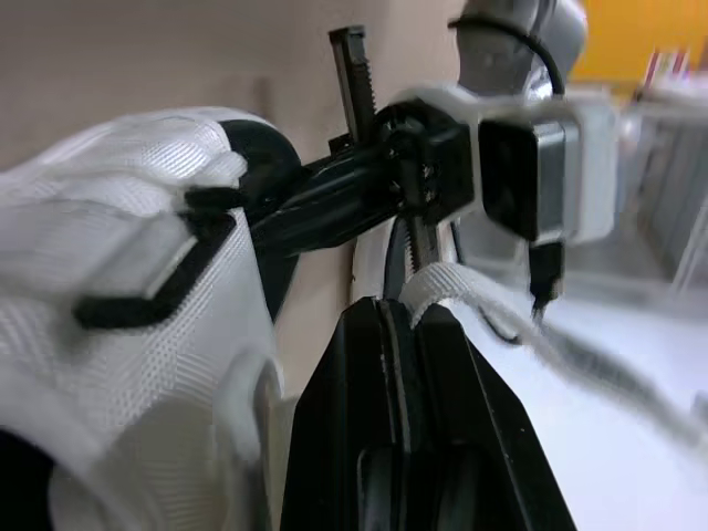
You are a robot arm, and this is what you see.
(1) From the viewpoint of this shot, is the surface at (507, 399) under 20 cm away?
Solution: Yes.
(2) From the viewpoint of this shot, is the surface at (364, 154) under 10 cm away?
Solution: No.
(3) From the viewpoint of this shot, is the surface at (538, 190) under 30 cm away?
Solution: Yes.
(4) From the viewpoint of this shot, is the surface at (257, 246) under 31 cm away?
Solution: Yes.
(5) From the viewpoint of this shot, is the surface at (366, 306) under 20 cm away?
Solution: Yes.
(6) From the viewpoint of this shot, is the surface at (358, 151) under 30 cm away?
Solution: Yes.
